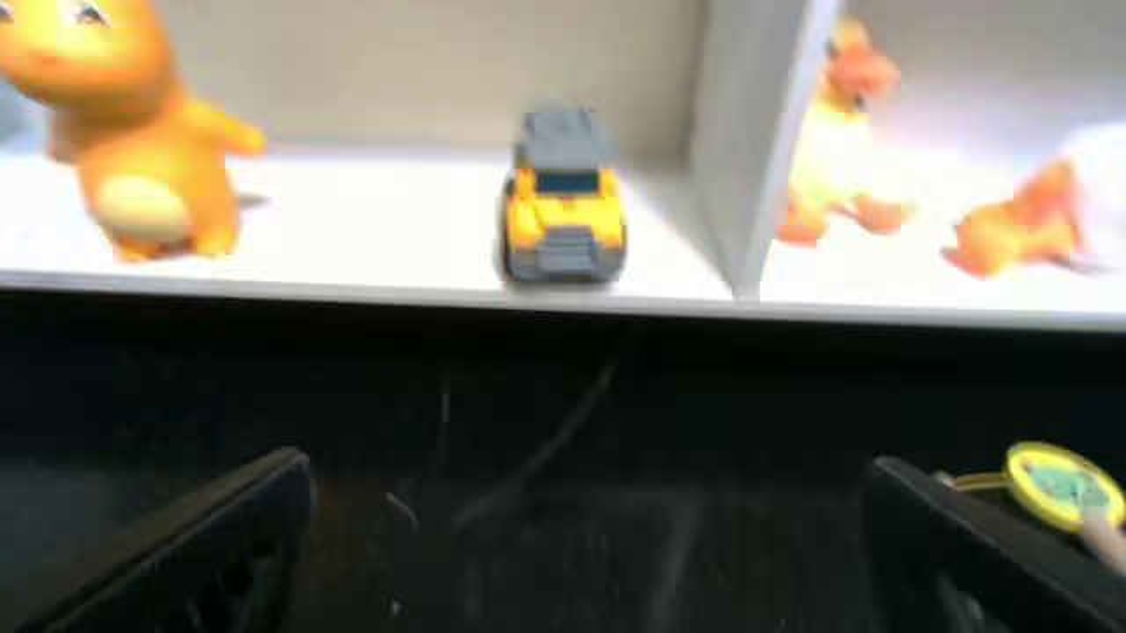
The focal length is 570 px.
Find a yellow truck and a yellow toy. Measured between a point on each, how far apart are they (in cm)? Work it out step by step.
Yellow truck: pixel (565, 218), depth ≈ 27.0 cm
Yellow toy: pixel (831, 174), depth ≈ 34.2 cm
Gap across the image ≈ 16.7 cm
Depth gap = 34.2 - 27.0 = 7.2 cm
Total distance = √(gap across the image² + depth gap²) = √(16.7² + 7.2²) = 18.2 cm
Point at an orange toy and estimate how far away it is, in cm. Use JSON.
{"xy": [1014, 231], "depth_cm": 31.3}
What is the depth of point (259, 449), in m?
0.327
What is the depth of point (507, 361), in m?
0.394
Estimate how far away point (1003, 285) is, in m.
0.305
